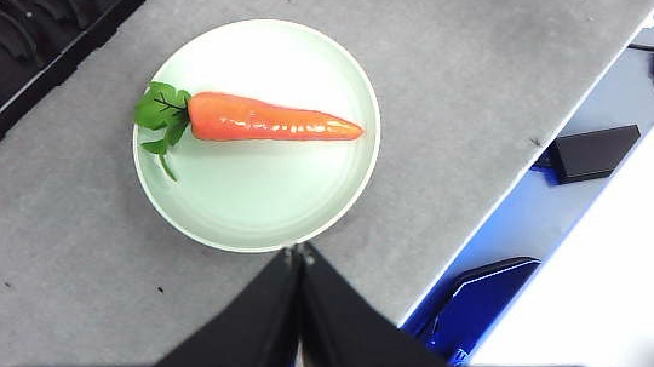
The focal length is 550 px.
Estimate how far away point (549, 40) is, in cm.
47.1
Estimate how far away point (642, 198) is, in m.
0.44
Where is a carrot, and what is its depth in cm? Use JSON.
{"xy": [218, 115], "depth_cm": 43.5}
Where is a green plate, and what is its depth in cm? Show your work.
Position in the image: (245, 196)
Endpoints: (219, 247), (297, 24)
Size in the image = sqrt((297 - 219)^2 + (247 - 24)^2) = 236 px
True size: about 19.8 cm
Distance = focal length * true size / size in the image = 550 * 19.8 / 236 = 46.1 cm
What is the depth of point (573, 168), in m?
1.20
